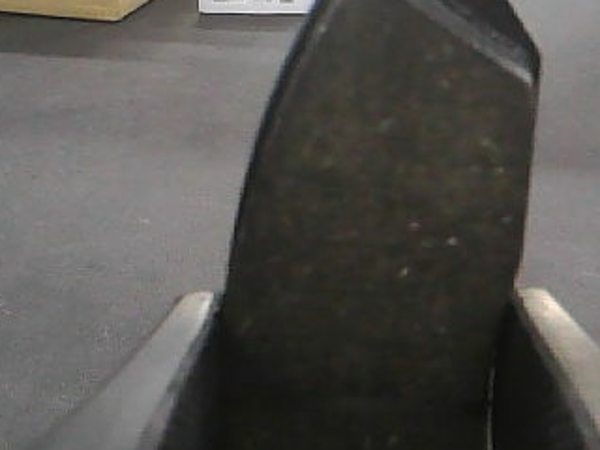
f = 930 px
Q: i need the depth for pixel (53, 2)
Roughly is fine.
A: 107 cm
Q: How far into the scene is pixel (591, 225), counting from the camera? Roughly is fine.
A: 66 cm
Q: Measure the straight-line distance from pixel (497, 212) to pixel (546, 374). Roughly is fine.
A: 2 cm
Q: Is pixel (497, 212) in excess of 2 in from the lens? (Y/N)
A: Y
